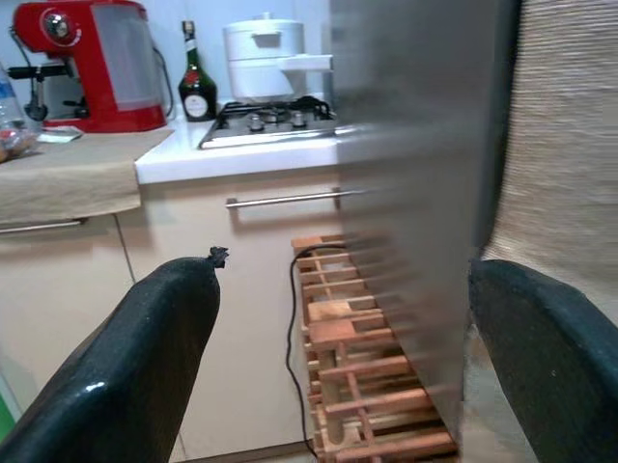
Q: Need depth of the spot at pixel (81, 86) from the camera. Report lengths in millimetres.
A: The z-distance from the camera to the spot at pixel (81, 86) is 870 millimetres.
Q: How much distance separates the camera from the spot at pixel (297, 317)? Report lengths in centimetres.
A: Along the camera's viewing axis, the spot at pixel (297, 317) is 77.1 centimetres out.
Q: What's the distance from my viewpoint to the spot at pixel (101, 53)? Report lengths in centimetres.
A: Measured from the camera, the spot at pixel (101, 53) is 84.3 centimetres away.
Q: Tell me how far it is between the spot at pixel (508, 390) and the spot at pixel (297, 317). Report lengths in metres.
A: Between the spot at pixel (508, 390) and the spot at pixel (297, 317), the distance is 0.702 metres.
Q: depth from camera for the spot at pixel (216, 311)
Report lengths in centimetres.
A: In this image, the depth of the spot at pixel (216, 311) is roughly 10.2 centimetres.
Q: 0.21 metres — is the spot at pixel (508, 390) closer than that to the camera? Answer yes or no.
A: yes
